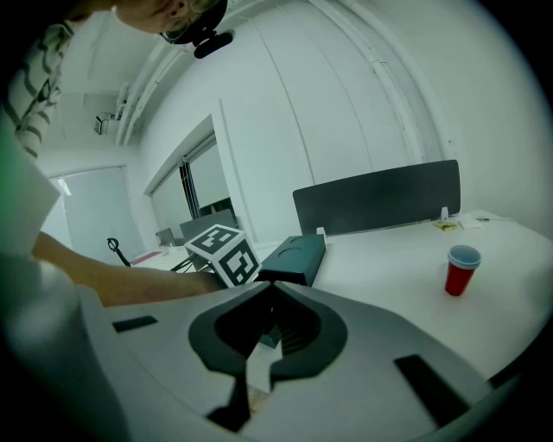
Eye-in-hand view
How far from the camera would you say the dark partition at pixel (x=380, y=199) is, in cm? No need to be exact. 45
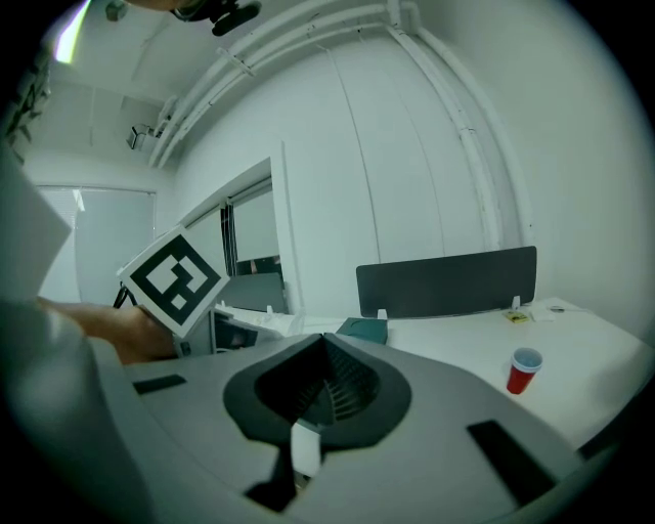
How far from the camera would you say the spot at pixel (x=278, y=144) is, in cm? No need to be exact. 86
